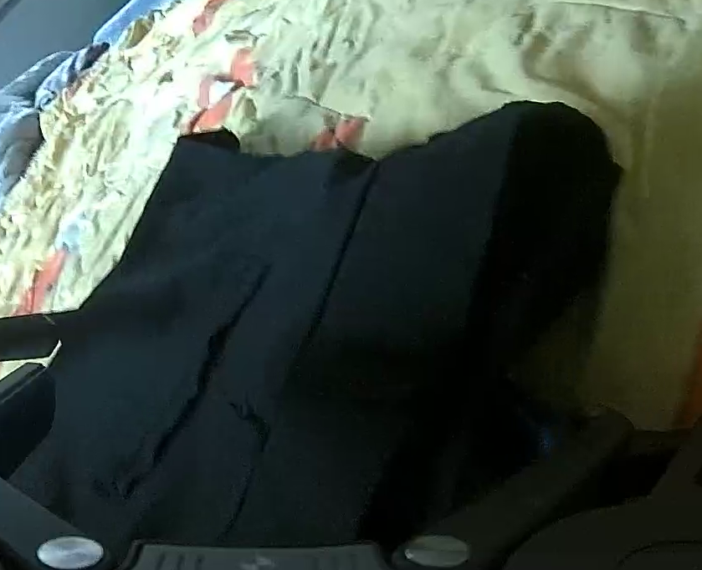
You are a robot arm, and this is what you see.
Say whether the point at column 266, row 11 sits closer to the lens than the point at column 654, row 302 does.
Answer: Nope.
How far off is the point at column 701, row 471 from whoever took this picture?
Answer: Depth: 7.6 cm.
Please tell me the depth of the point at column 628, row 388 as seen from the camera.
Answer: 12.2 cm from the camera.
What's the range from the camera to the point at column 558, row 115?
Answer: That's 14.5 cm.
Please verify whether the lens is less than 8 cm from the point at column 520, row 120.
Answer: Nope.
